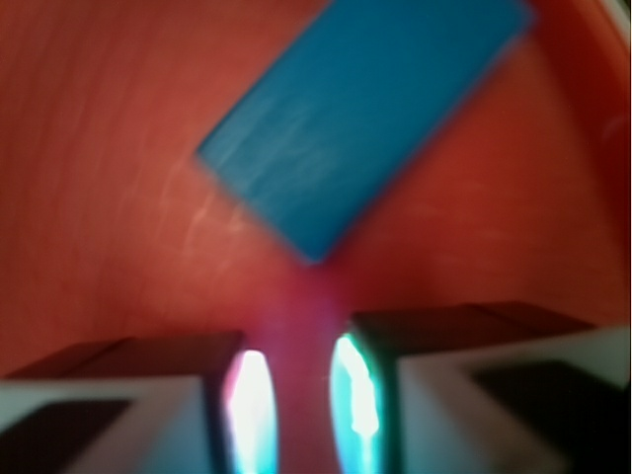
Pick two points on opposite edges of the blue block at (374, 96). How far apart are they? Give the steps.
Physical span ≈ 3.9 cm
Edge pixels: (303, 33), (424, 140)
Span in the image = sqrt((424 - 303)^2 + (140 - 33)^2) = 162 px
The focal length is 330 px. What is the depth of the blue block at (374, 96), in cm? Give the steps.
Distance = focal length * physical span / span in the image = 330 * 3.9 / 162 = 7.9 cm
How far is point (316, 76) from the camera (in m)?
0.08
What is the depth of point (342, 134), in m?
0.07
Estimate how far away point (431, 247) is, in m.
0.08
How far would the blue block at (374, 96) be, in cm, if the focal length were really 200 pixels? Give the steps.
Distance = focal length * physical span / span in the image = 200 * 3.9 / 162 = 4.8 cm
